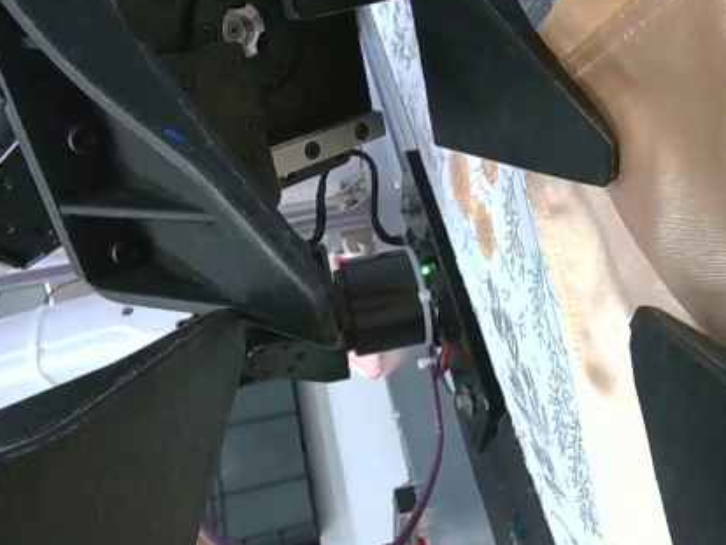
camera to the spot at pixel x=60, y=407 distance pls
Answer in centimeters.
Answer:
I'd say 9.5 cm.
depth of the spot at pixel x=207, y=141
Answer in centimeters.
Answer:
It's roughly 14.1 cm from the lens.
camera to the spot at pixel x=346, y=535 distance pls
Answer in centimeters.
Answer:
Depth: 224.3 cm.
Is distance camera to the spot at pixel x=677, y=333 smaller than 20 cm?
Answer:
yep
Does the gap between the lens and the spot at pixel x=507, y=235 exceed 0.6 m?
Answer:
nope
